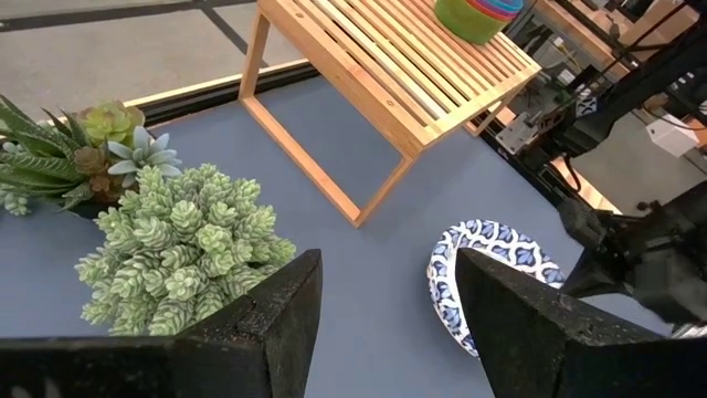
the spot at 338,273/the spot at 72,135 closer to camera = spot at 72,135
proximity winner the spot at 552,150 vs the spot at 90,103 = spot at 552,150
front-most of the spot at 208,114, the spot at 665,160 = spot at 208,114
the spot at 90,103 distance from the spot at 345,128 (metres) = 1.36
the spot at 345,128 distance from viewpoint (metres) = 0.60
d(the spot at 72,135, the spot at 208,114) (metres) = 0.21
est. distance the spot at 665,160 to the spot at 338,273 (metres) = 5.09
